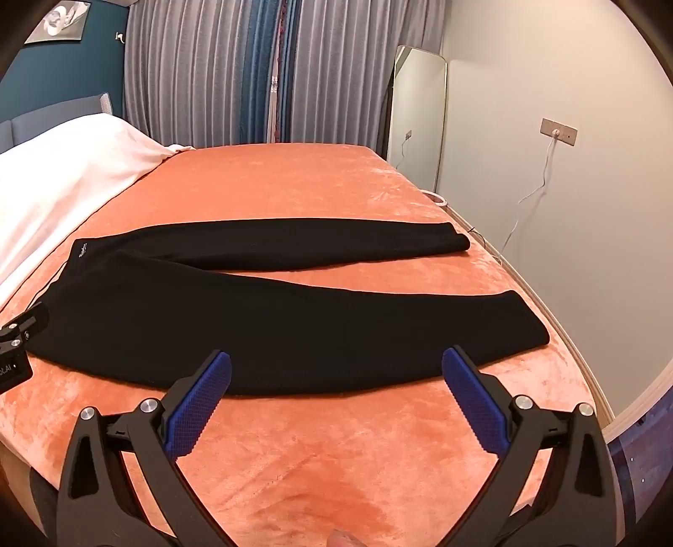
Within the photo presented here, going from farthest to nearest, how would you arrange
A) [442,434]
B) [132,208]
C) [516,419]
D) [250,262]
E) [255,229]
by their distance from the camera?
[132,208] → [255,229] → [250,262] → [442,434] → [516,419]

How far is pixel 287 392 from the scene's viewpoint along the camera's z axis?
24.2 cm

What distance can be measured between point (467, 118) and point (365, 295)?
199.5 cm

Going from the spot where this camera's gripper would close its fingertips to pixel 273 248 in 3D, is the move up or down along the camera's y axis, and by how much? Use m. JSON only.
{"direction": "up", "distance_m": 0.079}

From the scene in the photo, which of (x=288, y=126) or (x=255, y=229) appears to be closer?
(x=255, y=229)

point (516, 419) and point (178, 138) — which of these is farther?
point (178, 138)

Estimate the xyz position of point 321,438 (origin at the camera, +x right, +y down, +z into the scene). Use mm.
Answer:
(-13, 155, 208)

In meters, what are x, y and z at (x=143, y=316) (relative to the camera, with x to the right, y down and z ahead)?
(-0.265, 0.059, 0.283)

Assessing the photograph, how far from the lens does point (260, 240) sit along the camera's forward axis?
44.6 cm

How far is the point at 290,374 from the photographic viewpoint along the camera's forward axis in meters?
0.255

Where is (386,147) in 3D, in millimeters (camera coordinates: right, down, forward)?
(443, -1092, 2022)

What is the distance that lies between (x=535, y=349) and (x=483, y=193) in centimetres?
159.2

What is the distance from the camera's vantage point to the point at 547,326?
33.9 centimetres

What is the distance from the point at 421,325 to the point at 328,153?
3.822 ft

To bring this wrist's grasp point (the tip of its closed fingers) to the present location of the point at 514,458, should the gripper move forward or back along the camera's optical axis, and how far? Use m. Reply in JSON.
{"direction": "back", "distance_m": 0.087}

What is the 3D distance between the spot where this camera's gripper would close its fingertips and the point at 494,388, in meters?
0.079

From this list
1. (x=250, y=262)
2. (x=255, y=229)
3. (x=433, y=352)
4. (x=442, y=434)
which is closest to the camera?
(x=442, y=434)

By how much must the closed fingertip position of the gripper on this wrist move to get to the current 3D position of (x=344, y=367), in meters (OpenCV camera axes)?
(0.009, 0.065, 0.137)

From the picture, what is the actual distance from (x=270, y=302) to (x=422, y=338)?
0.201 metres

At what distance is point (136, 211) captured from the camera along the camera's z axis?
0.589 meters

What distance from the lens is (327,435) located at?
21.2cm

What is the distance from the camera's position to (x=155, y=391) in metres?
0.215

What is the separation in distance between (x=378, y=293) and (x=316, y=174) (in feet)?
2.161

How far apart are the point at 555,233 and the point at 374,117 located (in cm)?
163.8

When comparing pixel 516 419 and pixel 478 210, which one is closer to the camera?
pixel 516 419

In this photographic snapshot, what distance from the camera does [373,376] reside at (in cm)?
25.9

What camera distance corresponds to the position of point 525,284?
116.7 centimetres
